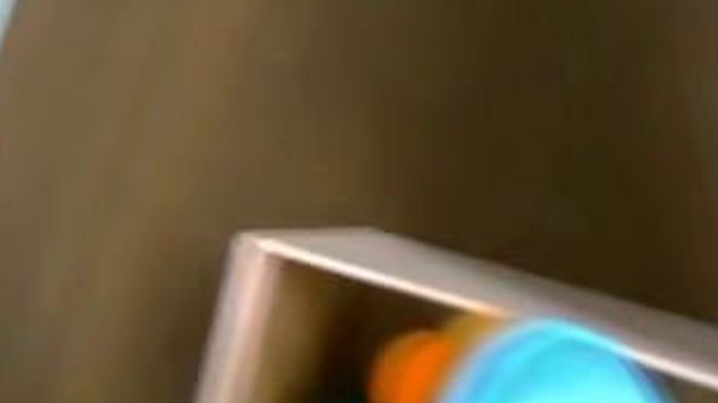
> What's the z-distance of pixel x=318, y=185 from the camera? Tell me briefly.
The estimated depth of pixel x=318, y=185 from the camera is 31.1 cm.
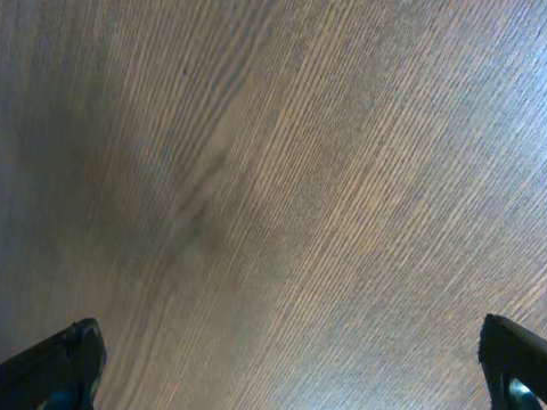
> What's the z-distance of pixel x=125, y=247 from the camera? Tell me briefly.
The estimated depth of pixel x=125, y=247 from the camera is 24.8 cm.
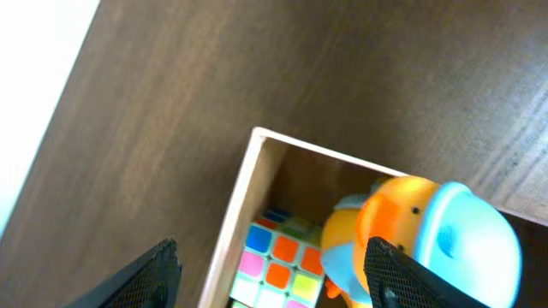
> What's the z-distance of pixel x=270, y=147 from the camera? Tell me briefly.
The estimated depth of pixel x=270, y=147 from the camera is 16.9 cm.
